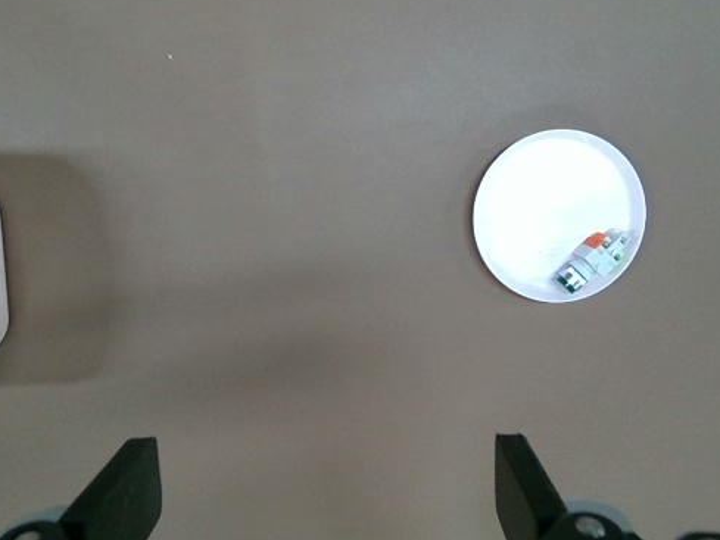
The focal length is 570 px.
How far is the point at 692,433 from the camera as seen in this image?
65.8 cm

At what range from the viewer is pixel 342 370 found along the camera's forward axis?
64.7 cm

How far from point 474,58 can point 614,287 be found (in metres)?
0.295

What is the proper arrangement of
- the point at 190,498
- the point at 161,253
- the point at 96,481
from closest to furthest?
1. the point at 96,481
2. the point at 161,253
3. the point at 190,498

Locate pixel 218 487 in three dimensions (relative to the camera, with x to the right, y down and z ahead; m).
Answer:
(-0.164, 0.252, 0.673)

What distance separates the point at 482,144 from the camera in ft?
1.983

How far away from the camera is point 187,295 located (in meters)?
0.634

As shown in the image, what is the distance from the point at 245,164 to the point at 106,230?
169 mm

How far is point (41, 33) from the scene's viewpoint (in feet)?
1.924

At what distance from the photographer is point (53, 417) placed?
2.163ft

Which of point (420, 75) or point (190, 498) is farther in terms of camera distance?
point (190, 498)

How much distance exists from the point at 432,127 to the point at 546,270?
20.0 cm

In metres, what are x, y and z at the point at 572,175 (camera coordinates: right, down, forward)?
(0.228, -0.101, 0.604)

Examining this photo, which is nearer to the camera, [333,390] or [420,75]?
[420,75]

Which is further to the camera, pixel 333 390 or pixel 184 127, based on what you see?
pixel 333 390

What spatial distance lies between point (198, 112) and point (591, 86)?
0.420 metres

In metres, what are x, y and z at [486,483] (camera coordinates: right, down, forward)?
(0.147, 0.247, 0.670)

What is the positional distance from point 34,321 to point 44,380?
0.069m

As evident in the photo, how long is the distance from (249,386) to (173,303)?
0.126 metres

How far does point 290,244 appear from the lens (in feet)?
2.046

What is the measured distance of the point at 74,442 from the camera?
66.4 centimetres

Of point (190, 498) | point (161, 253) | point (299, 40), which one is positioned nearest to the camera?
point (299, 40)

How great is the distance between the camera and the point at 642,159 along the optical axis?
60.6 cm
